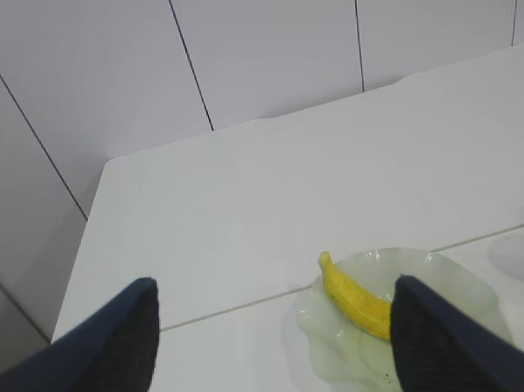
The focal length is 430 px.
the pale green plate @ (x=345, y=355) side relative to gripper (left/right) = right
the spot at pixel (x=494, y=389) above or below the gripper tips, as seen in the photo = below
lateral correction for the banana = right
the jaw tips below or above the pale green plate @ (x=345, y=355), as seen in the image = above
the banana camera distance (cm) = 50.9
